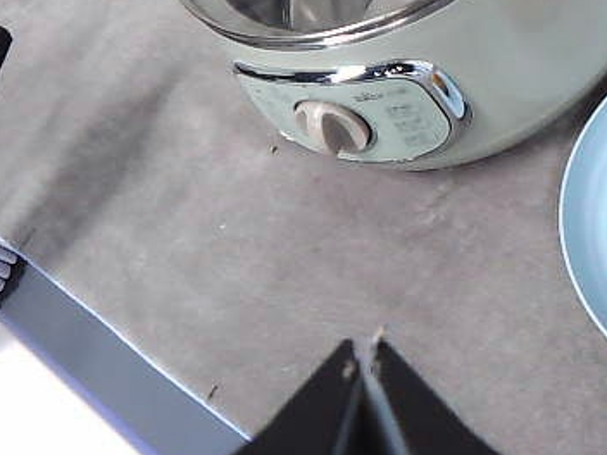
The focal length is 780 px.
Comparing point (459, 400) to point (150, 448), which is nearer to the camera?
point (459, 400)

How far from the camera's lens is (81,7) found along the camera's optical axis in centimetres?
68.6

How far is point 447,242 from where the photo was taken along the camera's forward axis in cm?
41.9

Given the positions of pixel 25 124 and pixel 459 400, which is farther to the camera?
pixel 25 124

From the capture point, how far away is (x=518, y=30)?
33.2 cm

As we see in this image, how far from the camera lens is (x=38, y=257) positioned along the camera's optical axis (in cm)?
57.6

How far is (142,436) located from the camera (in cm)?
47.8

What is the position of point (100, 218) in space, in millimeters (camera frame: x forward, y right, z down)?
(562, -142, -7)

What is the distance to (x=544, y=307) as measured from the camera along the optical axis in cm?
37.7

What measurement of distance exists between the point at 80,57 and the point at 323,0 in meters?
0.272

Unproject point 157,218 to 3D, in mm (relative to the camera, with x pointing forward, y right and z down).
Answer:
(535, -98, -7)

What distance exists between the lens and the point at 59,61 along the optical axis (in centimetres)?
66.9

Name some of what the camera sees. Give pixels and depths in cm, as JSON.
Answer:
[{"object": "steamer", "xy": [488, 23], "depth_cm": 32.5}]

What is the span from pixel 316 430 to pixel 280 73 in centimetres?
28.9

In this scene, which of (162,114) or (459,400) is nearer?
(459,400)

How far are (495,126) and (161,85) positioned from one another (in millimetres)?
300

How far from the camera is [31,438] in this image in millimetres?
516

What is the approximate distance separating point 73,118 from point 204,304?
0.230 m
